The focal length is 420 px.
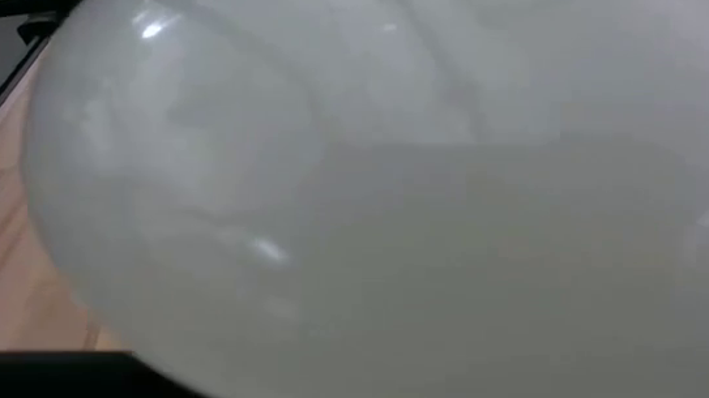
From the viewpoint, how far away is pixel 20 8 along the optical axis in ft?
1.654

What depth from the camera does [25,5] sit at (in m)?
0.502

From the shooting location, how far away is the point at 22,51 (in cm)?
44.2

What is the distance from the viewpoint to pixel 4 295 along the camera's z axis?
23.0 centimetres

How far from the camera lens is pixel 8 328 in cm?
21.7

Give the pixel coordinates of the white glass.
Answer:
(389,176)
